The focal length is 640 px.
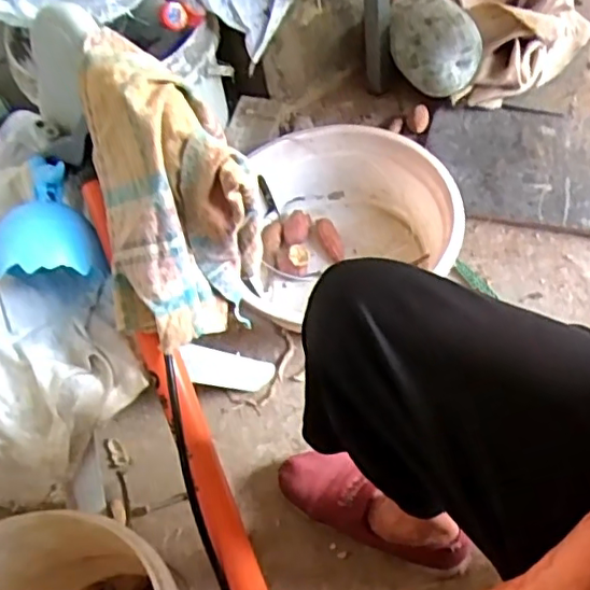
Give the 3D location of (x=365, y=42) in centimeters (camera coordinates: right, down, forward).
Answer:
(12.3, -42.7, 109.6)

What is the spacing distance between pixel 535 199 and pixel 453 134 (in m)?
0.18

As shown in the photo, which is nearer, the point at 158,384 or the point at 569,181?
the point at 158,384

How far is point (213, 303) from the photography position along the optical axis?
2.171 feet

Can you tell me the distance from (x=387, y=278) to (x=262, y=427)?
46.1 centimetres

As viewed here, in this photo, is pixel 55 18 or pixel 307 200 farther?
pixel 307 200

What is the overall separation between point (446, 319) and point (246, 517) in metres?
0.47

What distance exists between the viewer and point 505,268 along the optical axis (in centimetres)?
92.0

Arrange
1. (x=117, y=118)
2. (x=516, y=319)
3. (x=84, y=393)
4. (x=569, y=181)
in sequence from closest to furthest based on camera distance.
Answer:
(x=516, y=319), (x=117, y=118), (x=84, y=393), (x=569, y=181)

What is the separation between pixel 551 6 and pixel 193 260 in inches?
33.24

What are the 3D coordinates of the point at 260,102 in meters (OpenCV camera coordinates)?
(-0.049, -0.289, 0.992)

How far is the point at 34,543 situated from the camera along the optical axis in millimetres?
618

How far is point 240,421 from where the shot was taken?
83.3 cm

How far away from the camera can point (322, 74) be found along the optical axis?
1110 mm

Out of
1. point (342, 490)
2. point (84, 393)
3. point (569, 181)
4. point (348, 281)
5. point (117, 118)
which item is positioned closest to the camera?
point (348, 281)

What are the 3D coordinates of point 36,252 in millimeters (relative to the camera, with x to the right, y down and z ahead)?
(-226, -36, 598)

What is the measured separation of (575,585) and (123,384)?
17.68 inches

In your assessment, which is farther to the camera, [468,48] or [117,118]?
[468,48]

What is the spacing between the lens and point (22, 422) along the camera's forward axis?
0.61 meters

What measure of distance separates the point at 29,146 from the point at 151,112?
33.9 centimetres

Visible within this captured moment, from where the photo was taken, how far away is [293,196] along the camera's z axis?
0.99m

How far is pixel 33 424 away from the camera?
61.1 cm

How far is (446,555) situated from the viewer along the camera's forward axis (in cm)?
66.0
